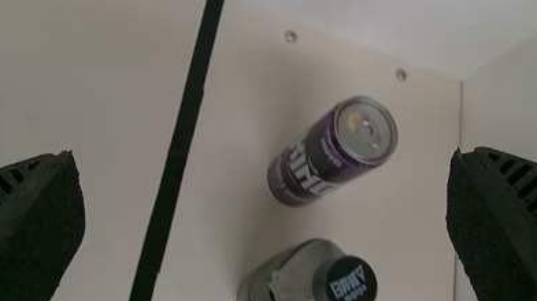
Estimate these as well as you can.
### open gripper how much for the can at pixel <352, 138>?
0.052 m.

